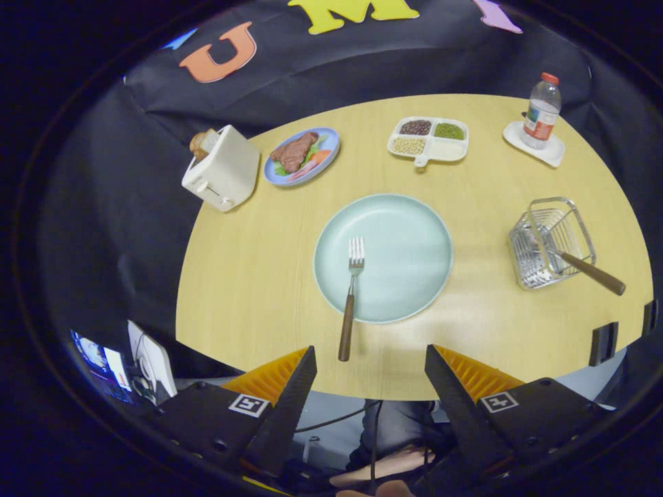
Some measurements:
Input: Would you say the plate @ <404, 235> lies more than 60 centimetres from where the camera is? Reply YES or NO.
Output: NO.
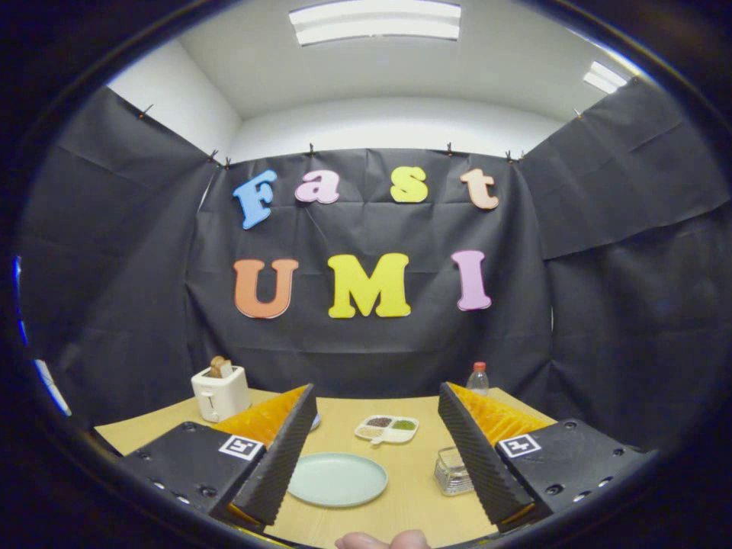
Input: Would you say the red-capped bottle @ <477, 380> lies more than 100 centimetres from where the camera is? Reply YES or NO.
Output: NO.
